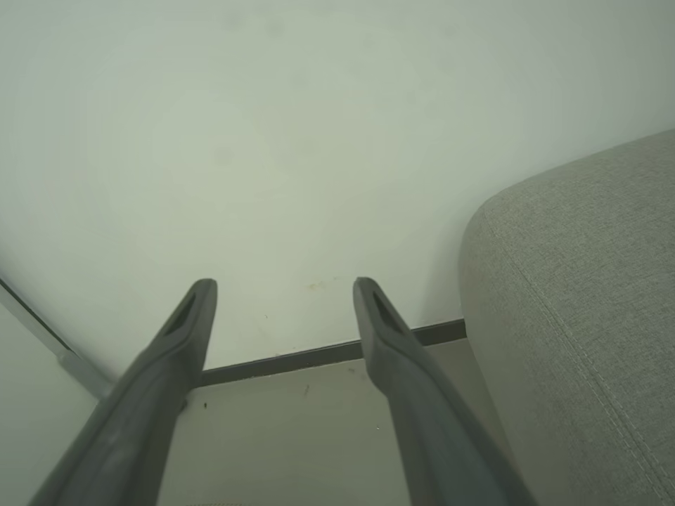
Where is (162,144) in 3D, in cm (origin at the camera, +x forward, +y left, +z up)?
(48.9, 26.5, 16.4)

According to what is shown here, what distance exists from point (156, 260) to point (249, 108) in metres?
0.340

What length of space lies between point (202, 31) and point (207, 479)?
2.412ft

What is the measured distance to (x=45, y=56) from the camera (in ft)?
1.369

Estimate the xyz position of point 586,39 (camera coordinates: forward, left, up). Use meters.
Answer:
(0.411, -0.285, 0.246)

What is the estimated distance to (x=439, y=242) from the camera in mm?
567

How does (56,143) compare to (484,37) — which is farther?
(56,143)

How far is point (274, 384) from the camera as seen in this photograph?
736mm

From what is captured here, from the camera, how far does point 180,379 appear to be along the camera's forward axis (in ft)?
0.249

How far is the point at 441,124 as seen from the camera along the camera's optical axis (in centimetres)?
46.9

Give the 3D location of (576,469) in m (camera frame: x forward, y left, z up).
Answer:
(0.237, -0.157, -0.143)

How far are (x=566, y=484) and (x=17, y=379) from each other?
0.896 m

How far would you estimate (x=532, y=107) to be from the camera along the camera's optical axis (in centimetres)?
45.4

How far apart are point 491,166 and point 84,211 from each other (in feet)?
2.173

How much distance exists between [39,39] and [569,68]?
0.683 metres

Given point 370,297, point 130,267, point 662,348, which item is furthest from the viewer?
point 130,267

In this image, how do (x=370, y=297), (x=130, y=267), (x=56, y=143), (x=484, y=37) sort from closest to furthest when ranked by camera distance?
(x=370, y=297), (x=484, y=37), (x=56, y=143), (x=130, y=267)

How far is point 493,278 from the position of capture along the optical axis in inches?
14.65

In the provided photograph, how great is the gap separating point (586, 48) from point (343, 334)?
0.562 m

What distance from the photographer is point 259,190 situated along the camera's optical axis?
52.7 cm

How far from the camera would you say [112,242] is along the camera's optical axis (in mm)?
588

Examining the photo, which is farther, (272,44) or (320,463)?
(320,463)

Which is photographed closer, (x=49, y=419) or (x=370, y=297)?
(x=370, y=297)
